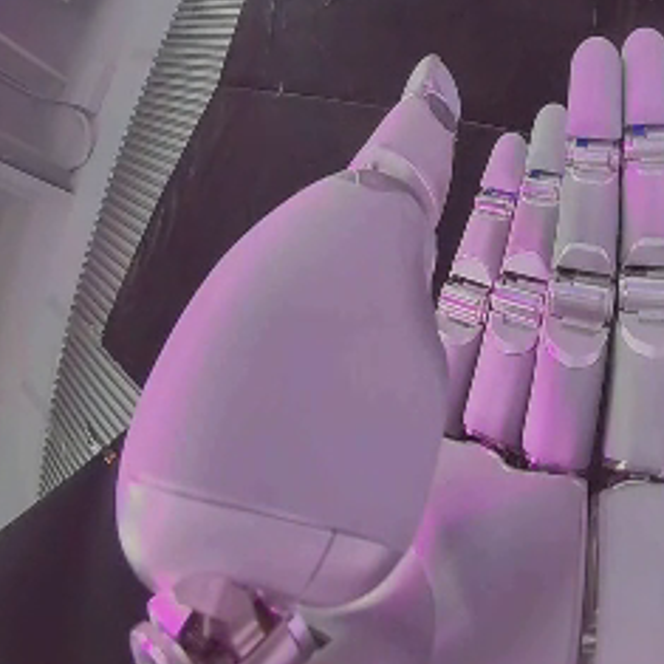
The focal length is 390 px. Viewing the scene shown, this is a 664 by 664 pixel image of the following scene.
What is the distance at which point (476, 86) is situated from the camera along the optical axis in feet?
2.171

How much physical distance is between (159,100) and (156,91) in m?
0.050

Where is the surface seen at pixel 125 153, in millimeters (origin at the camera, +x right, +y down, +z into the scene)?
(-810, -500, 1289)

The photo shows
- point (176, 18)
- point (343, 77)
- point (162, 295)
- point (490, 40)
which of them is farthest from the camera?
point (176, 18)

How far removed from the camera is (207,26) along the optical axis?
112.4cm

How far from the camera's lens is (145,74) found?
1316 millimetres

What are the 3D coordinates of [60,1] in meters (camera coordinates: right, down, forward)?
(-1.543, -1.290, 1.449)

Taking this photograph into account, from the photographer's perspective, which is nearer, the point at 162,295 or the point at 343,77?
the point at 343,77

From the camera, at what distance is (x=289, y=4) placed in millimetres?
919

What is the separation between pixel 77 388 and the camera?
1.326 metres

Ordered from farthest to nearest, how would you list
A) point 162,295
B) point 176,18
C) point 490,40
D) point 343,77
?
point 176,18
point 162,295
point 343,77
point 490,40

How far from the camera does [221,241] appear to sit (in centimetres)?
94.5

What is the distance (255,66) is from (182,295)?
551 millimetres

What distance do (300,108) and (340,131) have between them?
0.137m

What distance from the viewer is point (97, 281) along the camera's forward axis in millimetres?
1305

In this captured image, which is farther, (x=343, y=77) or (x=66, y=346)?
(x=66, y=346)

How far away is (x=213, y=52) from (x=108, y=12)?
887mm

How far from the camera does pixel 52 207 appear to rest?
144.5 centimetres

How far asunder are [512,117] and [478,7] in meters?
0.244

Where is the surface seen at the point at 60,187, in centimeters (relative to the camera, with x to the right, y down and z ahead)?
(-123.5, -43.8, 144.0)

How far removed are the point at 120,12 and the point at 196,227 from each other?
1.192 metres

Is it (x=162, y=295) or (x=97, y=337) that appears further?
(x=97, y=337)

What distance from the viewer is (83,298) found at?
135.0 cm
